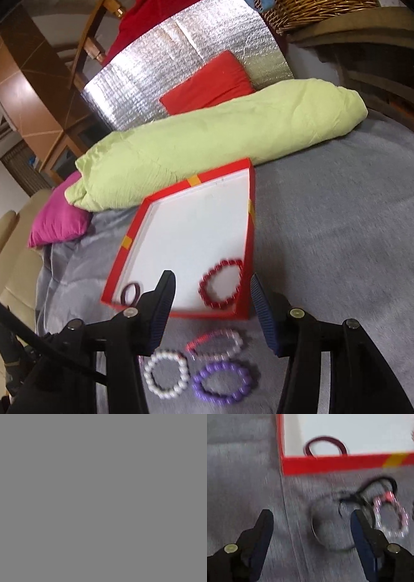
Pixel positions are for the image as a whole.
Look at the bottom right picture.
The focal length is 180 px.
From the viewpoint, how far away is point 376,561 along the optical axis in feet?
0.26

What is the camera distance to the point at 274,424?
0.25m

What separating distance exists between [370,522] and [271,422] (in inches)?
7.90

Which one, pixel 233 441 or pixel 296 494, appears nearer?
pixel 296 494

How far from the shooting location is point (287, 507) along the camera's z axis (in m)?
0.18

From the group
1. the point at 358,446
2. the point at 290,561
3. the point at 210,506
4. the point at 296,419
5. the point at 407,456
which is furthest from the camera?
the point at 296,419

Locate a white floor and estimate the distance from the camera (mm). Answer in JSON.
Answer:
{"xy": [355, 417], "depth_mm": 259}

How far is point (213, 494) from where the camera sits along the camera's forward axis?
0.19 metres

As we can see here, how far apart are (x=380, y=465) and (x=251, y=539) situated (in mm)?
176

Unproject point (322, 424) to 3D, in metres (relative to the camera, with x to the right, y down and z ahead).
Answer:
(0.017, -0.105, 0.246)

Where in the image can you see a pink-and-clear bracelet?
(392, 516)

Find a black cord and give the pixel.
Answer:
[373, 489]

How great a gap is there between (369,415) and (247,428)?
0.20 m

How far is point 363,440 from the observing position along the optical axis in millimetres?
234

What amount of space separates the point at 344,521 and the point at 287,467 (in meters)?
0.08

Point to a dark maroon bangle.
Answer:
[325,445]

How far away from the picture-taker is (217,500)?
183mm

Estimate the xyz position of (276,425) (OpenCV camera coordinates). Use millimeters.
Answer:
(-52, -106, 251)

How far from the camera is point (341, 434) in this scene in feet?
0.78

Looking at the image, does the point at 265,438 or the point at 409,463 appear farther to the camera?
the point at 265,438

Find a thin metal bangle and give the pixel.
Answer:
(329,525)

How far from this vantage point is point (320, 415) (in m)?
0.26
